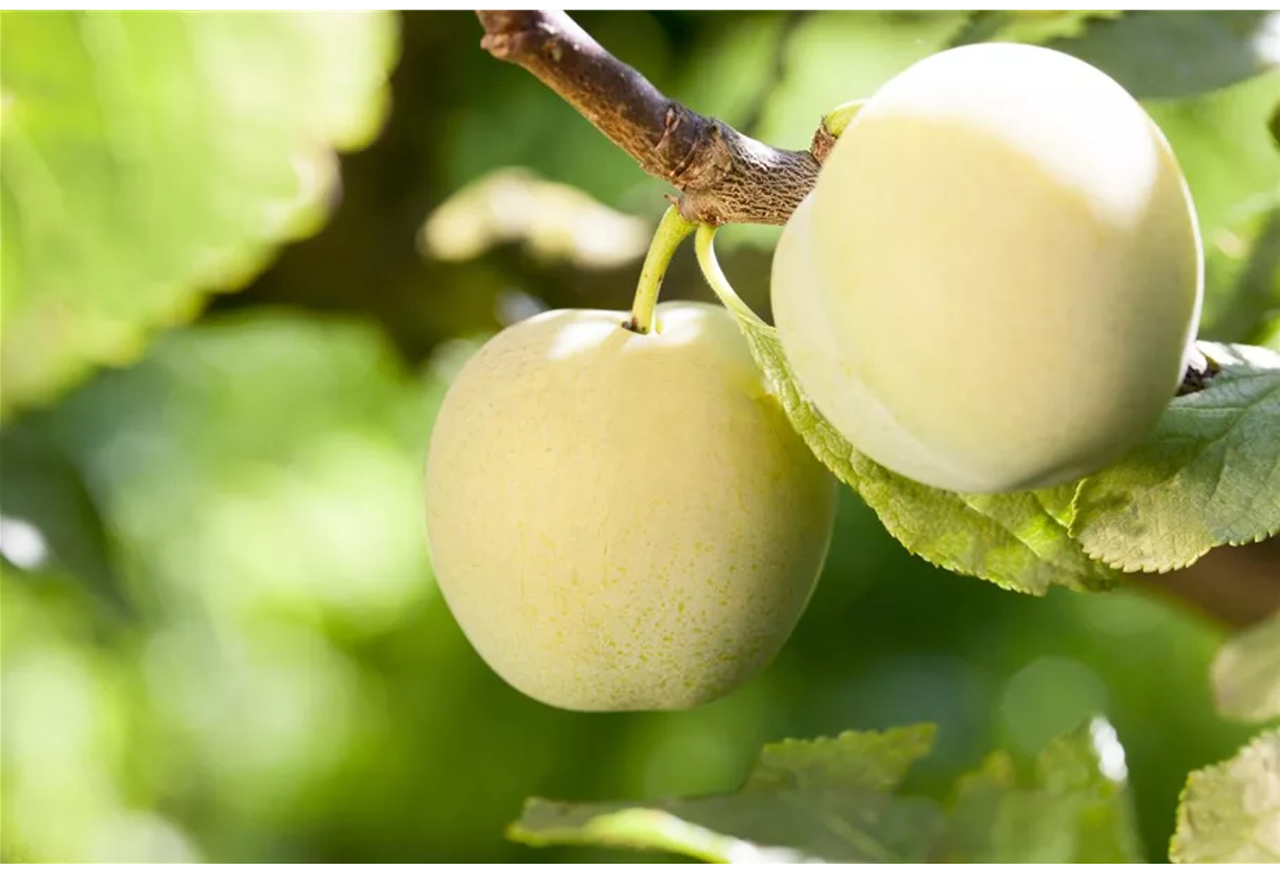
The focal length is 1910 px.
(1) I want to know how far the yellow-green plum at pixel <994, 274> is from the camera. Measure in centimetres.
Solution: 15.1
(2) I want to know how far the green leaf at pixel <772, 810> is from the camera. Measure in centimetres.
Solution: 20.7
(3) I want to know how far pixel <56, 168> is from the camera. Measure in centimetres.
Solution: 27.0
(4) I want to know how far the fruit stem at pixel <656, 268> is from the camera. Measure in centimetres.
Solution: 20.2
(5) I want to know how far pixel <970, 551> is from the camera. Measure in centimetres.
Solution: 18.0
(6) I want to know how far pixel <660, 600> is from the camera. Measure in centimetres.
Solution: 19.8
